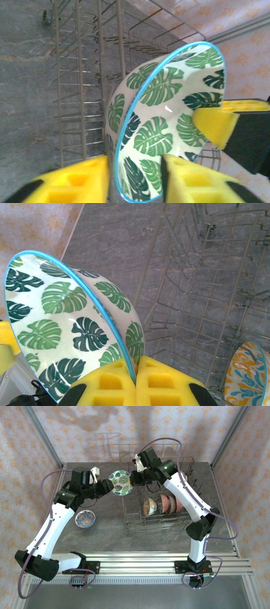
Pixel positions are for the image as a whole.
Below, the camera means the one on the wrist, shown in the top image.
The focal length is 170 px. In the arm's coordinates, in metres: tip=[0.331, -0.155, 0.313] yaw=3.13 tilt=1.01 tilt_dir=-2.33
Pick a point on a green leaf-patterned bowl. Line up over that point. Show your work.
Green leaf-patterned bowl: at (164, 122)
Spot straight below the gripper: (15, 146)
Gap right in the image ≈ 0.076 m
Gap up in the image ≈ 0.029 m
Image right, in the arm's axes = (cos(yaw), sin(yaw)) = (cos(3.13), sin(3.13)) = (-1.000, 0.012)
Image up, in the arm's axes = (-sin(yaw), cos(yaw)) = (-0.012, -1.000)
Move = gap right × image right + gap up × image up = 0.076 × (-1.000, 0.012) + 0.029 × (-0.012, -1.000) = (-0.076, -0.028) m
Goal = tip + move = (0.331, -0.155) + (-0.076, -0.028) = (0.255, -0.183) m
Length of the move = √((-0.076)² + (-0.028)²) = 0.081 m
Lined up to begin with (within 0.02 m)? 0.081 ≥ 0.02, so no
